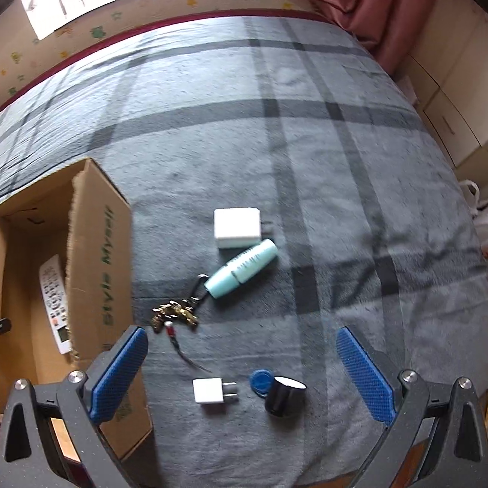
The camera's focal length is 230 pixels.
If the blue cap at x=260, y=379 were shoved sideways into the gold keychain, which side of the blue cap at x=260, y=379 would take the hit, right or left, as the camera sees it?
[A] right
[B] left

B

The white remote control should sit in the middle of the final image. Adding canvas is not allowed, only trimming: which side, left or right?
[A] right
[B] left

A

Suppose the blue cap at x=260, y=379 is pushed on its left side, camera view. Does it slide toward the white remote control?
[A] yes
[B] no

B

Would light from a torch held at the black cylinder at x=284, y=392 have to travel left or right across the picture to reach the gold keychain?
[A] right
[B] left

B

